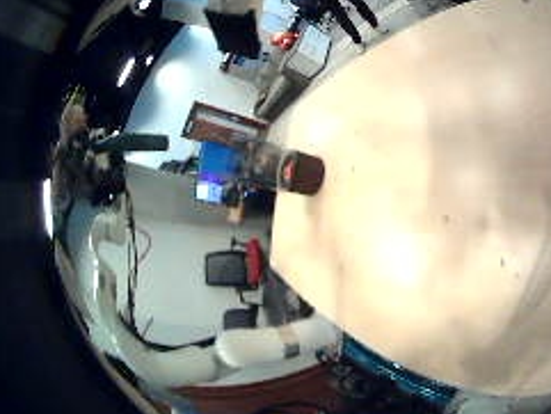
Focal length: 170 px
In camera coordinates, pixel column 334, row 120 has a depth of 44.0 cm.
Seen from the camera, pixel column 385, row 321 lies further off than pixel column 472, row 149 by about 12.6 cm.
Of pixel column 344, row 136 and pixel column 392, row 104, the shallower in depth is pixel column 392, row 104.
The extra depth of pixel column 325, row 335 over pixel column 490, row 259 is 32.0 cm.
The distance of pixel column 325, row 335 from pixel column 334, row 120 is about 61.3 cm.
